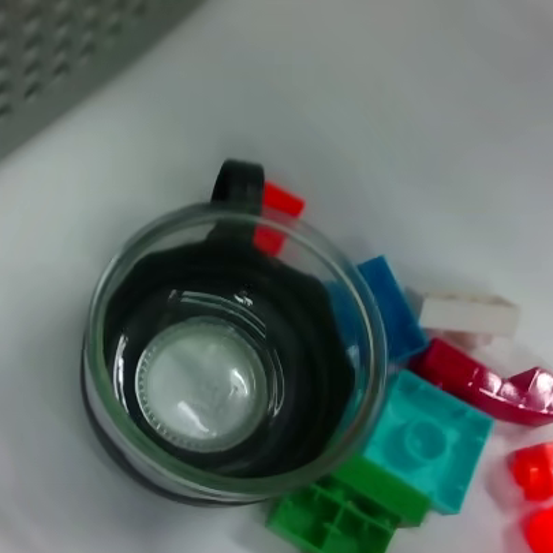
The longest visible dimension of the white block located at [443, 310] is 1.3 inches.
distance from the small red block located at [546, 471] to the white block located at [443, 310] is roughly 2.2 inches
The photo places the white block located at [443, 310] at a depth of 9.9 inches.
